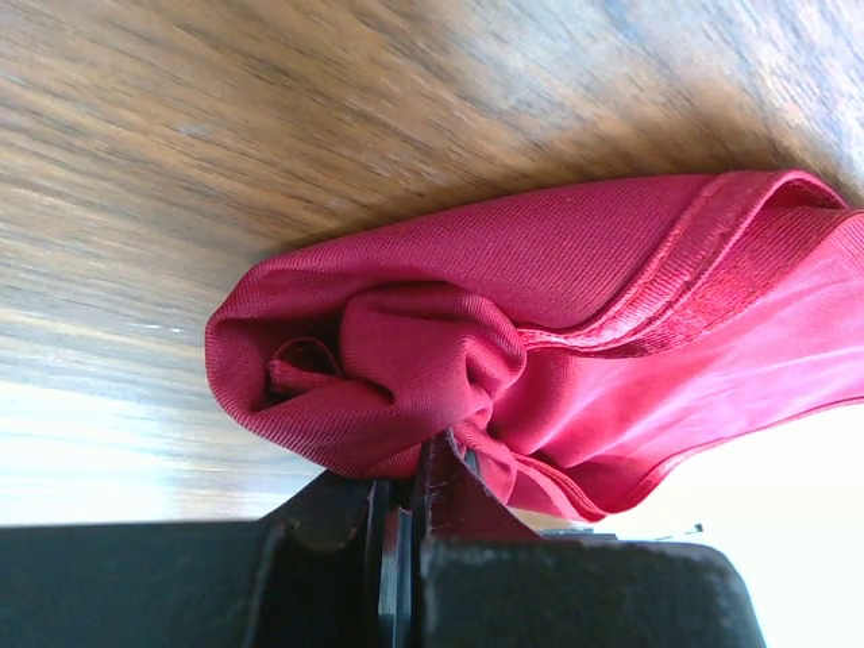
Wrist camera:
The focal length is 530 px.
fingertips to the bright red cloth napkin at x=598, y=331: 0.064 metres
